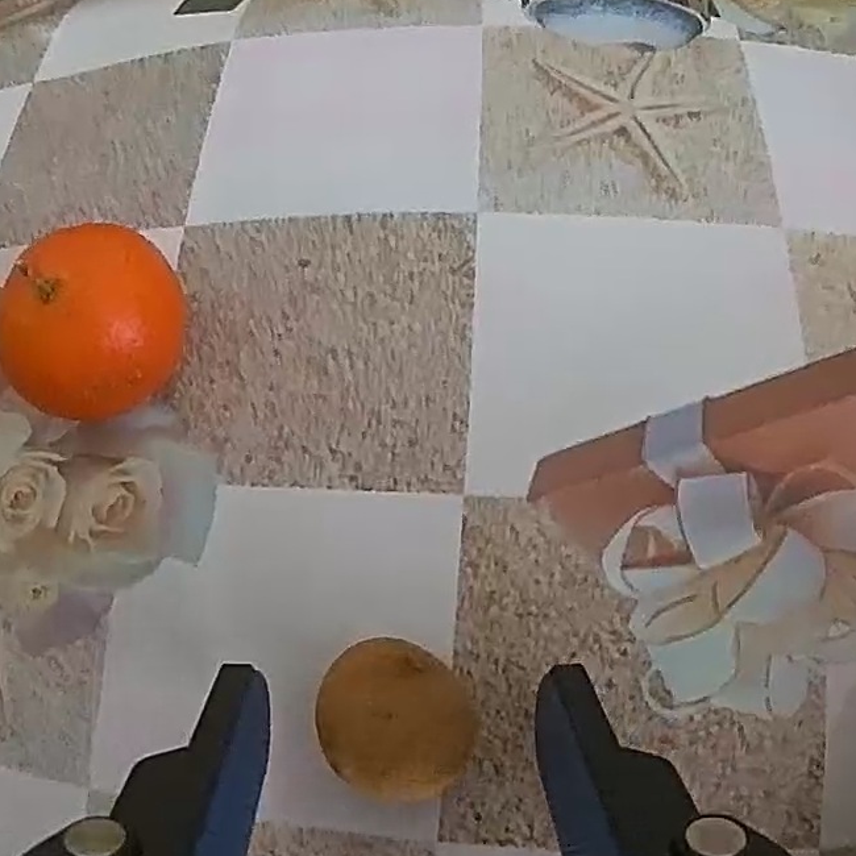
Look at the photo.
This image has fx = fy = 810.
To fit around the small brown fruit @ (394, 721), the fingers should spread 1.0 inches.
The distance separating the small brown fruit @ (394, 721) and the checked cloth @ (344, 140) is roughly 5.1 inches.
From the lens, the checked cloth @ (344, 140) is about 7.0 inches away.
